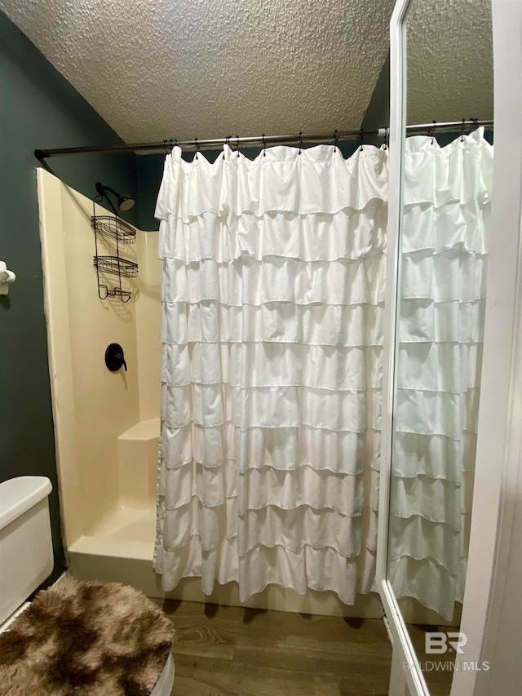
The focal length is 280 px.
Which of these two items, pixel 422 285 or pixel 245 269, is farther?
pixel 245 269

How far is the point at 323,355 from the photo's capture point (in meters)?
1.13

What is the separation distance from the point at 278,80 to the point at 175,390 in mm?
1466

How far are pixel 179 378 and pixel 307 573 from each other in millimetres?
1021

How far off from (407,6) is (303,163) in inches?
17.9

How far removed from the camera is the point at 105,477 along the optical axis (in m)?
1.55

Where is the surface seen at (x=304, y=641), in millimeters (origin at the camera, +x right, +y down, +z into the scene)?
(182, 1227, 1157)

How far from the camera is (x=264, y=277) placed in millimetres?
1104

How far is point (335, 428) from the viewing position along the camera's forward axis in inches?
44.0

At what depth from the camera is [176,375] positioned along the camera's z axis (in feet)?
3.84

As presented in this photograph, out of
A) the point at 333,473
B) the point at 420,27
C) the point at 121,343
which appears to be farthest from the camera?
the point at 121,343

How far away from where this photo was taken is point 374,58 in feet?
3.81

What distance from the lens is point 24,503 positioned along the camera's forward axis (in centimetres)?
85

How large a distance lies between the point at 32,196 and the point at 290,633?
2.12m

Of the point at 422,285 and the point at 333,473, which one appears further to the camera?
the point at 333,473

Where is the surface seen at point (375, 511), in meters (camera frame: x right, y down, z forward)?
(0.48, 0.68, 1.15)

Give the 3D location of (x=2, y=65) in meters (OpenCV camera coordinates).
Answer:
(-0.93, -1.01, 0.99)

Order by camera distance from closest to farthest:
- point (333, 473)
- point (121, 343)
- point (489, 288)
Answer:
point (489, 288) < point (333, 473) < point (121, 343)

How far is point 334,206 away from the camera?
1063 mm

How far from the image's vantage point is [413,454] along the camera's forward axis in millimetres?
849

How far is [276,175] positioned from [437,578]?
54.7 inches

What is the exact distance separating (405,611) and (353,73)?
2.00 m

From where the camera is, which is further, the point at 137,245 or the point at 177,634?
the point at 137,245
